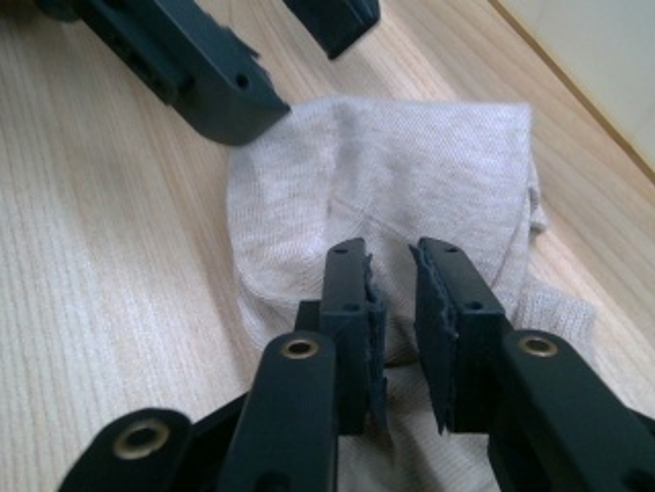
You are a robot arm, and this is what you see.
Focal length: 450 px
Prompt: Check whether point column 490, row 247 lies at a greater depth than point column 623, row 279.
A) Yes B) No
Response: B

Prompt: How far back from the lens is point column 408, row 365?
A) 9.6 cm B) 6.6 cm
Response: A

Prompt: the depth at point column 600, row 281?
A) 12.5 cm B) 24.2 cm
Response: A

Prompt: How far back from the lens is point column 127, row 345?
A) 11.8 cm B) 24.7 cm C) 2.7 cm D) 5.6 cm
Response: A

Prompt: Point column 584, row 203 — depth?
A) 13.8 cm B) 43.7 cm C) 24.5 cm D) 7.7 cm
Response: A

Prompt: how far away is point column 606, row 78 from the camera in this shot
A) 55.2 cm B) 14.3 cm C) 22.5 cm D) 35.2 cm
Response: B

